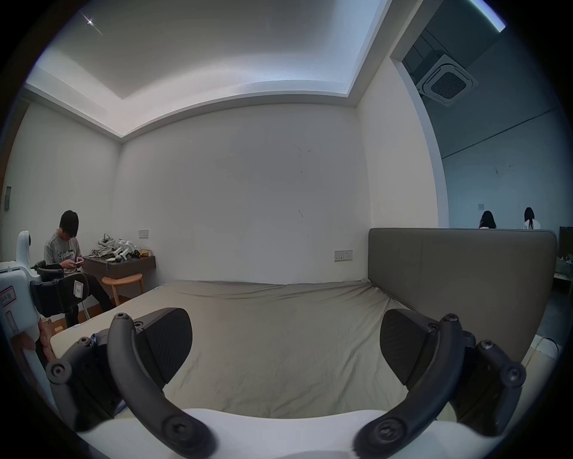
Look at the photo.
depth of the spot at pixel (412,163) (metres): 0.9
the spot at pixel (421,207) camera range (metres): 0.8
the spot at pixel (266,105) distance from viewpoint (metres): 1.5
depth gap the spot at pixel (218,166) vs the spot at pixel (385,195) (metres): 0.3
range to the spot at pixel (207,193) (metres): 1.6
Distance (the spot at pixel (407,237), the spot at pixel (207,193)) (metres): 1.8
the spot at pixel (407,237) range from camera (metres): 1.0
